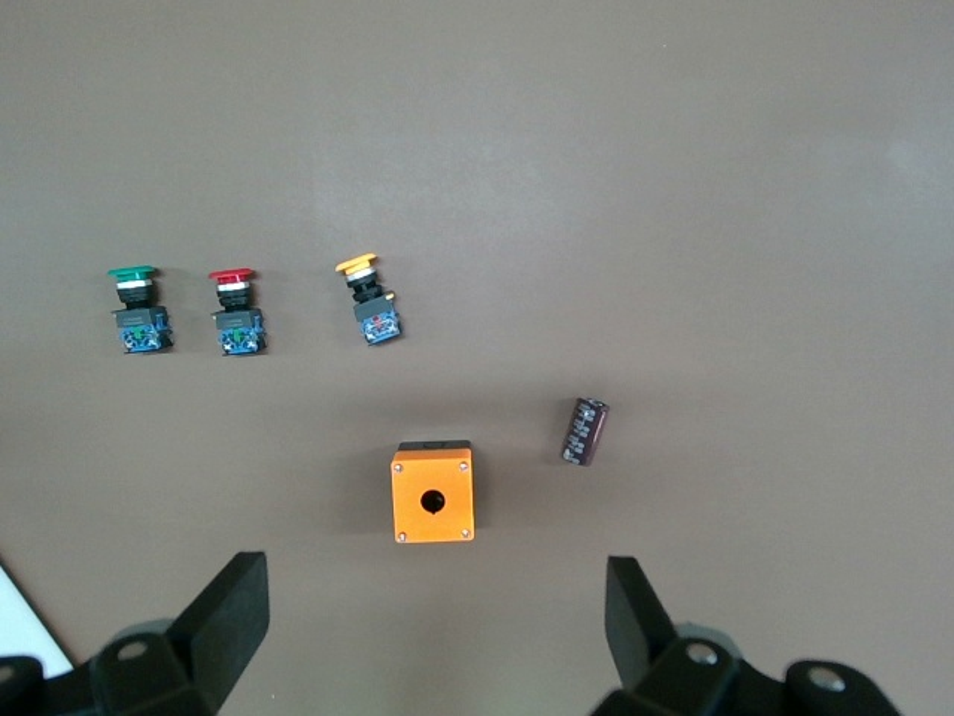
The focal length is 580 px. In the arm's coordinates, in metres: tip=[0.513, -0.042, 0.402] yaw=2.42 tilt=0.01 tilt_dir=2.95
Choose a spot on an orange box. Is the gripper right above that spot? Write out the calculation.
Orange box: pixel (433, 473)
Spot straight below the gripper: (460, 376)
Gap right in the image ≈ -0.026 m
Gap up in the image ≈ -0.078 m
Image right, in the arm's axes = (cos(yaw), sin(yaw)) = (cos(2.42), sin(2.42)) = (-0.751, 0.661)
Image up, in the arm's axes = (-sin(yaw), cos(yaw)) = (-0.661, -0.751)
Move = gap right × image right + gap up × image up = -0.026 × (-0.751, 0.661) + (-0.078) × (-0.661, -0.751) = (0.071, 0.041) m
Target = tip + move = (0.513, -0.042) + (0.071, 0.041) = (0.584, -0.001) m
Distance to move = √(0.071² + 0.041²) = 0.082 m
Lined up (within 0.02 m)? 0.082 ≥ 0.02, so no
